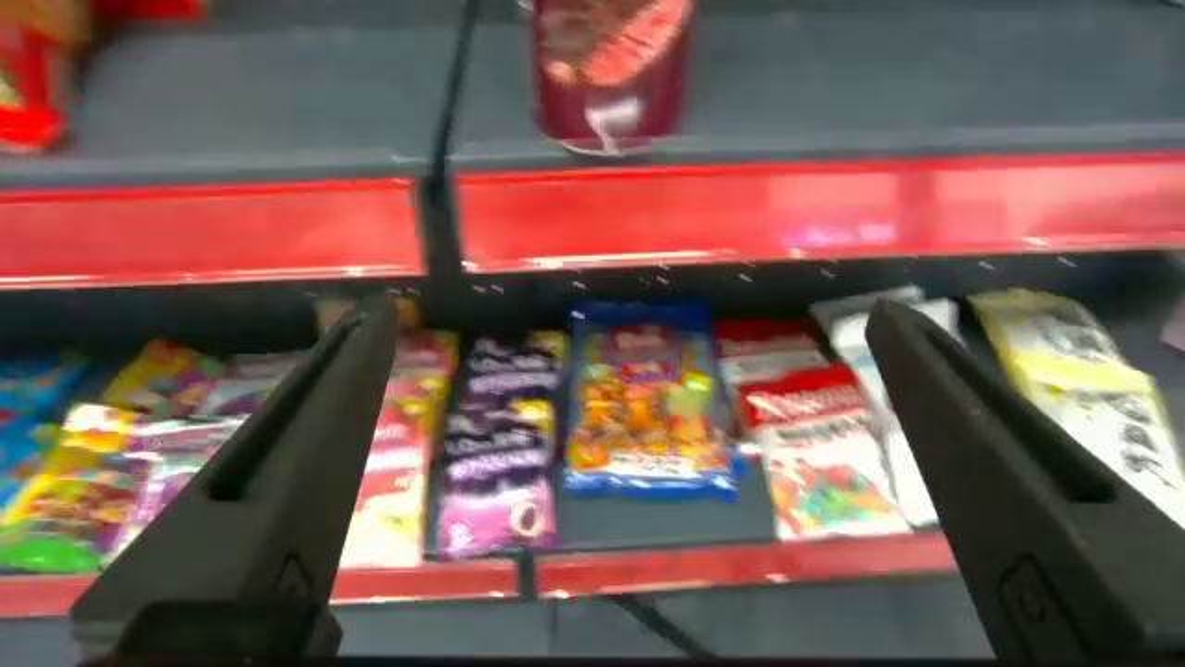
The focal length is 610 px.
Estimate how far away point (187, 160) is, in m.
0.250
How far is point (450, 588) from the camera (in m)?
0.569
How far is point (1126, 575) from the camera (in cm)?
7.0
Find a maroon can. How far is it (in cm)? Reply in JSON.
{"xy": [606, 43], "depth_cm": 21.7}
